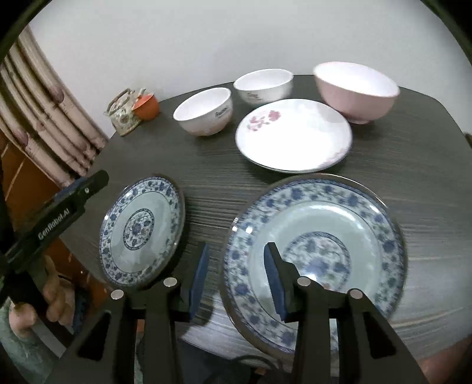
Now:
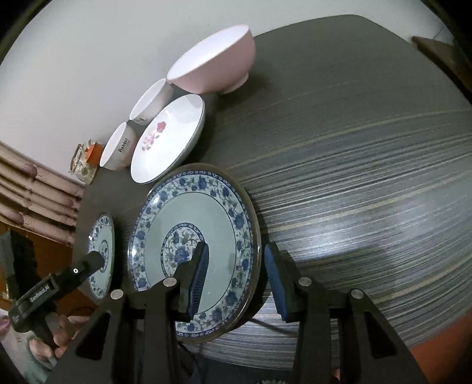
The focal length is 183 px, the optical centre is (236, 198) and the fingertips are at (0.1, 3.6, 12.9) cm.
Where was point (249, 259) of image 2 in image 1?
[397, 279]
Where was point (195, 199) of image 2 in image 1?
[341, 213]
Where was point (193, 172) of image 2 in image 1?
[345, 186]
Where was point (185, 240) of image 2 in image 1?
[325, 251]
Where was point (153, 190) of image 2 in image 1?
[284, 182]
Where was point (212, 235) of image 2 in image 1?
[358, 253]
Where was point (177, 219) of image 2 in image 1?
[314, 225]
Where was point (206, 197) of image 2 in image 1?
[355, 215]
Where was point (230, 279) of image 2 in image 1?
[373, 293]
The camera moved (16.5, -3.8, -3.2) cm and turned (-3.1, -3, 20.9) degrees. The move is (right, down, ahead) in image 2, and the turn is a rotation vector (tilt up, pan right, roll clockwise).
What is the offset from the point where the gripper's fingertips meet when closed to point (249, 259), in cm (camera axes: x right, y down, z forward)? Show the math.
Same point in image 1: (397, 279)
Lens distortion: too large to triangulate
Depth ≈ 13.7 cm
Right of the camera ≈ 1.1 cm
Down from the camera ≈ 4.8 cm
Offset = (right, down, depth) − fingertips = (1.1, 4.8, 13.7) − (0.1, 3.6, 12.9) = (1.0, 1.2, 0.8) cm
Is that point where the fingertips would close? maybe
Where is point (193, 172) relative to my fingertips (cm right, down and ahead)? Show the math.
Same point in image 1: (345, 186)
Lens distortion: too large to triangulate
Depth ≈ 20.2 cm
Right of the camera ≈ -4.9 cm
Down from the camera ≈ -3.0 cm
Offset = (right, down, depth) − fingertips = (-4.9, -3.0, 20.2) − (0.1, 3.6, 12.9) = (-5.0, -6.6, 7.3) cm
Is that point where the fingertips would close? no
